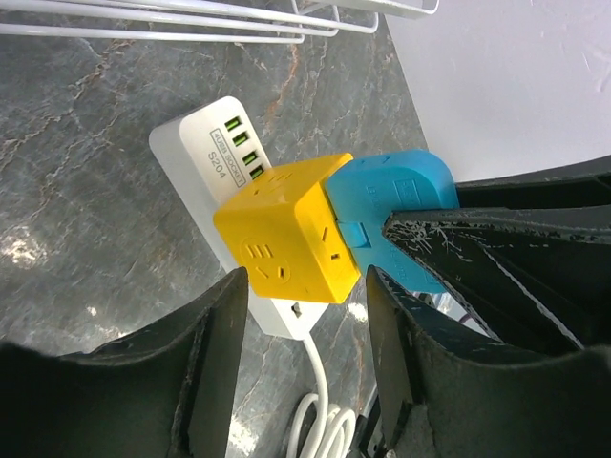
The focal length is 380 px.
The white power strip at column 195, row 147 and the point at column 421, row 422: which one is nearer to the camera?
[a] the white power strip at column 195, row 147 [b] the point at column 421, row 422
b
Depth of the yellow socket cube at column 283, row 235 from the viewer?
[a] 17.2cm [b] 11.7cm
a
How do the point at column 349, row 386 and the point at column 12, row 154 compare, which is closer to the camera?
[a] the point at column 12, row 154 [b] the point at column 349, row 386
a
